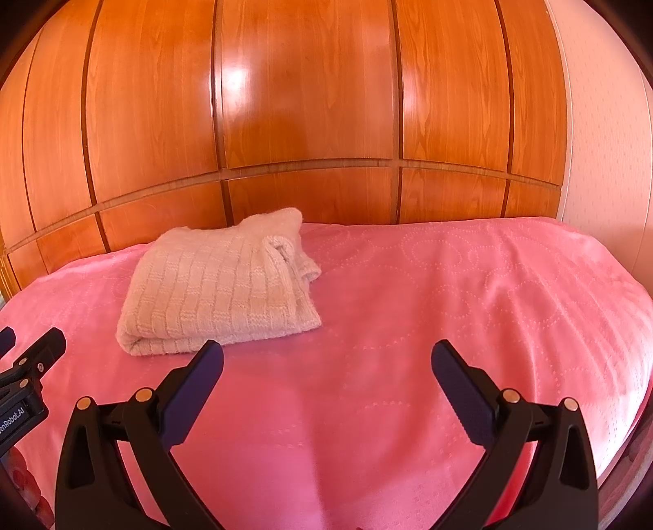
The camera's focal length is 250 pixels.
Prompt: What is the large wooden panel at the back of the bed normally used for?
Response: Supporting or resting against as a headboard

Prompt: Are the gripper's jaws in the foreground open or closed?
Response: The gripper's jaws are open, with a wide gap between them.

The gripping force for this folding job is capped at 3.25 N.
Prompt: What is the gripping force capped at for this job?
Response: 3.25 N

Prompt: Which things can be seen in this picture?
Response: A folded cream knit item, a pink-covered bed, a panelled wooden headboard, a pale wall and black gripper parts are in view.

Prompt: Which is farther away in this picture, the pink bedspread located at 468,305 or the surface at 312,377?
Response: The pink bedspread located at 468,305 is the more distant one.

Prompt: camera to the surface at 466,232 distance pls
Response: Around 48.2 centimeters.

